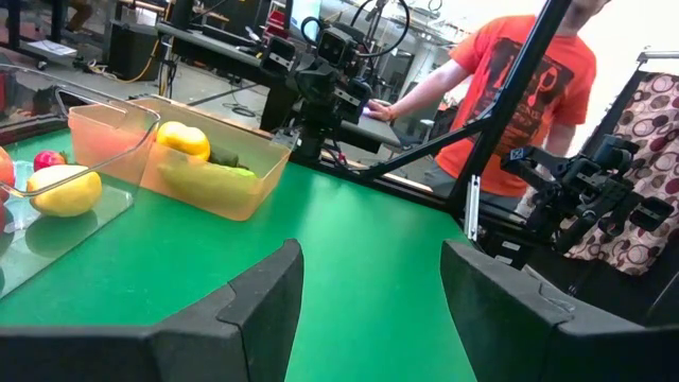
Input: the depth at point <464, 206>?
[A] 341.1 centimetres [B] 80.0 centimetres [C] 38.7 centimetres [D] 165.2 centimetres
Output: [B]
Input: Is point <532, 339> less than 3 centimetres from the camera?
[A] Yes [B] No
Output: [B]
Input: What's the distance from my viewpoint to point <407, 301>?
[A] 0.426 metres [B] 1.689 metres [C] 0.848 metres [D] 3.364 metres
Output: [A]
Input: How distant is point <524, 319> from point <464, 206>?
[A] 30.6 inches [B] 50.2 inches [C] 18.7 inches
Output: [A]
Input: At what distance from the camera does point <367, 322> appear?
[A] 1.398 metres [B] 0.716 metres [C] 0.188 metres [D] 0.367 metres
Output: [D]
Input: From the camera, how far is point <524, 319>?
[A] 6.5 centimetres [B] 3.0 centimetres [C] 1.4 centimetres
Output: [A]
